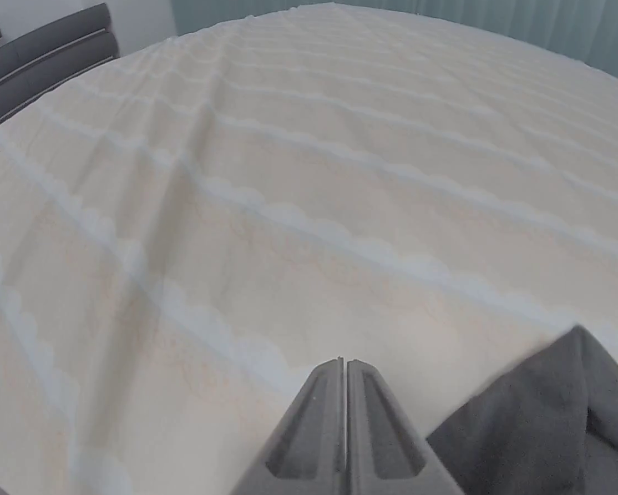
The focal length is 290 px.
| depth reading for pixel (396, 369) | 4 inches. |
| real distance pixel (453, 280) to pixel (246, 291) | 4 inches. |
| depth at pixel (476, 66) | 14 inches. |
| farther one between pixel (453, 280) and pixel (170, 234) | Pixel (170, 234). |
| pixel (296, 295) camera depth | 5 inches. |
| depth order pixel (589, 67) vs pixel (246, 291) - farther | Pixel (589, 67). |
